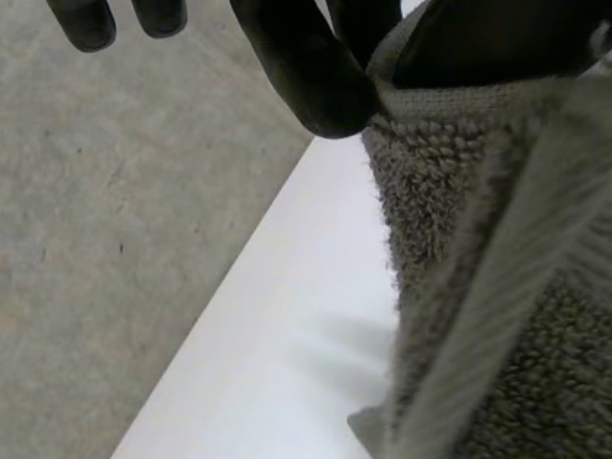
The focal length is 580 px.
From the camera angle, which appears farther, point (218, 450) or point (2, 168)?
point (2, 168)

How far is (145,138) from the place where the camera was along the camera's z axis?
1.822 feet

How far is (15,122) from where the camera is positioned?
0.51m

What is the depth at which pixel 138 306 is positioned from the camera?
555 mm

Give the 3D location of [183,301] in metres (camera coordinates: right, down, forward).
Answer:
(-0.119, 0.070, 0.573)

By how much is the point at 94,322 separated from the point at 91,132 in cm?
17.5

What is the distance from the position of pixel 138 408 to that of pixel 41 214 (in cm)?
20.1

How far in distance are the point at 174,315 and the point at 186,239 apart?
7.5cm

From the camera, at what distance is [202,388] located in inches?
18.42

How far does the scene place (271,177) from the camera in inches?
24.01

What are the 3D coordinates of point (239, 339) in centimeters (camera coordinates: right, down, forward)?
(-5.3, 8.8, 46.7)

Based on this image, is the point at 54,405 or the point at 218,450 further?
the point at 54,405

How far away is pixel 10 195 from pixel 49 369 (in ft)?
0.52

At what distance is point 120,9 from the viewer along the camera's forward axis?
54.3cm

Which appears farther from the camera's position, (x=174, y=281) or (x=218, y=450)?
(x=174, y=281)

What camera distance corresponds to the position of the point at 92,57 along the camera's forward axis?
53.4 cm

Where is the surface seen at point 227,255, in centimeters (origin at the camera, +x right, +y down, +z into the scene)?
(-7.9, 2.5, 59.0)

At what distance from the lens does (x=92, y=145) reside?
536 millimetres

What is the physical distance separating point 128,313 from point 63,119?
0.19 metres

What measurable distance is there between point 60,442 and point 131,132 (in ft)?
0.94

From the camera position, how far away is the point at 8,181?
1.666 ft
